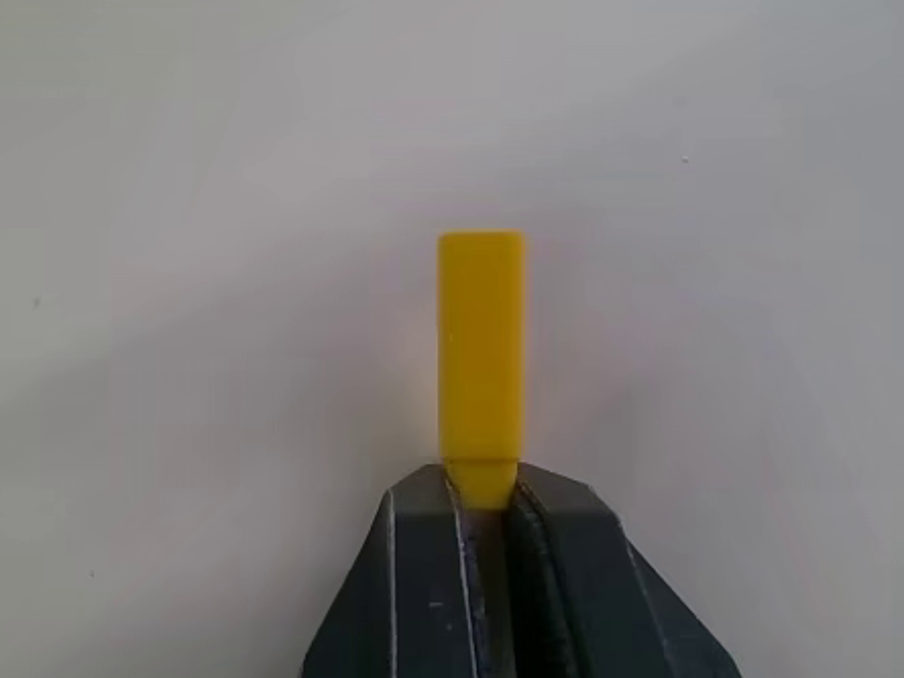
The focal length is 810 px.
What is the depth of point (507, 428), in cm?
9.0
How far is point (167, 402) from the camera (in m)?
0.11
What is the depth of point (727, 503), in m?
0.10
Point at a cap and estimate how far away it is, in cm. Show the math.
Pixel: (481, 357)
Endpoints: (481, 231), (481, 507)
Apparent size = 507 − 231 = 276 px
Actual size ≈ 3.1 cm
Depth = focal length × actual size ÷ apparent size = 810 × 3.1 ÷ 276 = 9.1 cm
